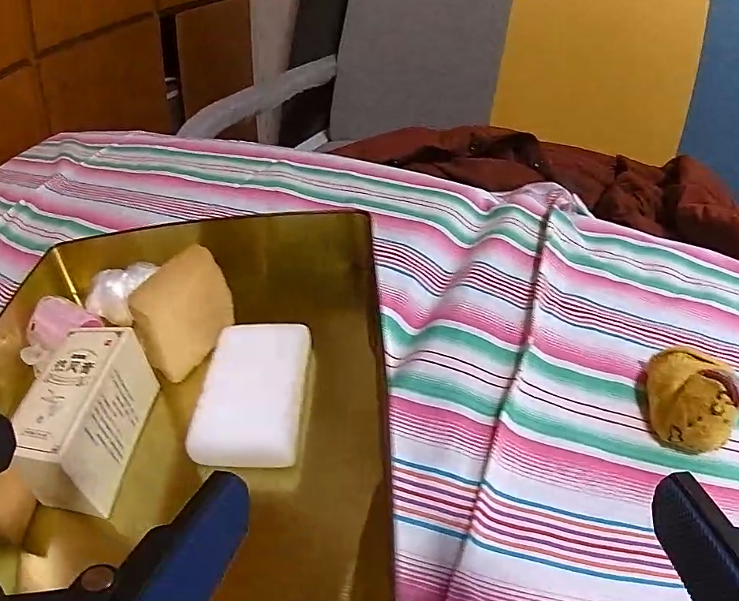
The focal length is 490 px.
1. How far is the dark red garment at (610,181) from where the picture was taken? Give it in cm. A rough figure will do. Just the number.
76
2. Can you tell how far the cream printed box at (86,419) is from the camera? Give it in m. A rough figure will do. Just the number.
0.21
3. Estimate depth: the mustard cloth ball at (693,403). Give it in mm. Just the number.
224
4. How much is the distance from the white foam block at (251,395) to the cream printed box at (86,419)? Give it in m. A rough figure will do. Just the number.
0.09
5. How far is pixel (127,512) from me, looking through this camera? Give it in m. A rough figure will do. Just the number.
0.22
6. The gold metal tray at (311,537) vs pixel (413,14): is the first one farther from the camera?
no
